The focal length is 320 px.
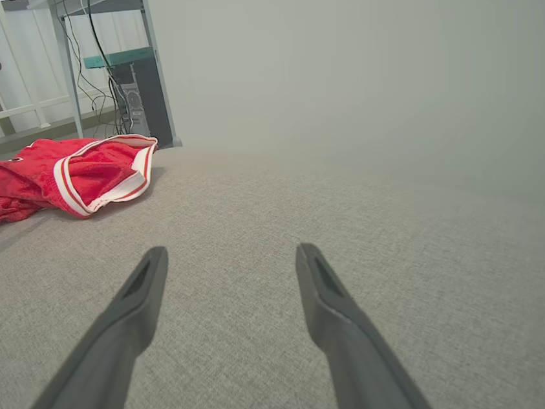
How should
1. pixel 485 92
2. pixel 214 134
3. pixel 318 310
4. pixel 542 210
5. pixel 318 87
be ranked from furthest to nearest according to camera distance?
pixel 214 134, pixel 318 87, pixel 485 92, pixel 542 210, pixel 318 310

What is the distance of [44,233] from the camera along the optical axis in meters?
0.289

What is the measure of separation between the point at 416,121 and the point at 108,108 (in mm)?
2532

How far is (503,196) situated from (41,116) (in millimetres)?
2853

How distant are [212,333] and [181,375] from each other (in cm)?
2.8

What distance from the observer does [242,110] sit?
0.843 meters

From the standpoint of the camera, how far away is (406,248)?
230 millimetres

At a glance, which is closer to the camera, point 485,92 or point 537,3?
point 537,3

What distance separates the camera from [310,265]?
0.304 feet

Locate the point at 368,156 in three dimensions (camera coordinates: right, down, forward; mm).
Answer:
(189, -95, 683)

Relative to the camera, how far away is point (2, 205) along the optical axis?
0.311 metres

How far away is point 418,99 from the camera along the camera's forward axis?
58.7cm

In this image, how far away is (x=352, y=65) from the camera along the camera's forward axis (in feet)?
2.072

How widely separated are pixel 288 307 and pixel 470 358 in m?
0.087

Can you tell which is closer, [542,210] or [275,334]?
[275,334]

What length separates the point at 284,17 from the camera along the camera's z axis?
0.671 meters

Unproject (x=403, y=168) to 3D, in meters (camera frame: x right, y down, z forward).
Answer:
(0.244, -0.066, 0.649)

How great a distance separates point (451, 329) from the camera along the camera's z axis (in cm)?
16.7

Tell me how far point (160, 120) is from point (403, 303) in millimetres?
1849

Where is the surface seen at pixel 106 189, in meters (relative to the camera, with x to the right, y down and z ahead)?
(-0.174, -0.016, 0.315)

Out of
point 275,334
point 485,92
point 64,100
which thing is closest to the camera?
point 275,334

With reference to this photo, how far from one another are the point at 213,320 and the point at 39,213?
289 mm
